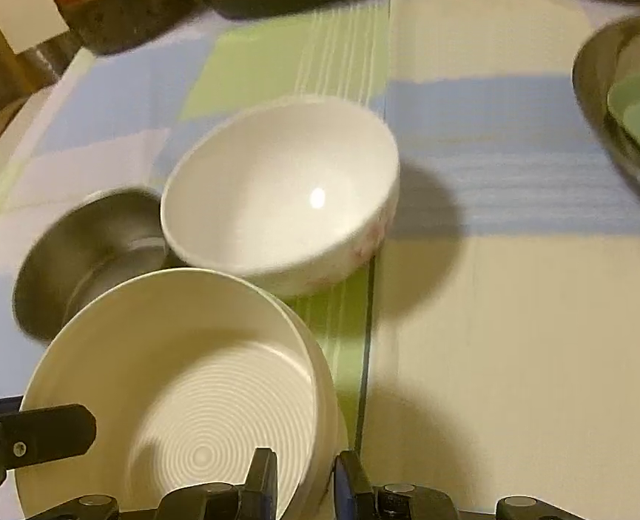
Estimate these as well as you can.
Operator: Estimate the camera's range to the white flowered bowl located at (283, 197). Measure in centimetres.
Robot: 31.9 centimetres.
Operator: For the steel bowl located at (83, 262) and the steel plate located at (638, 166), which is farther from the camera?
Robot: Looks like the steel bowl.
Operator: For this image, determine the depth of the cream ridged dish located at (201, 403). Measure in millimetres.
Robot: I'd say 186 millimetres.
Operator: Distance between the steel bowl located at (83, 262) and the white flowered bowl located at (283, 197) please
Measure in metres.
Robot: Straight line: 0.145 metres.
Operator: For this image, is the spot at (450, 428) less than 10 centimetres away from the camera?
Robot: No
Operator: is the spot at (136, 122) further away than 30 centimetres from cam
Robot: Yes
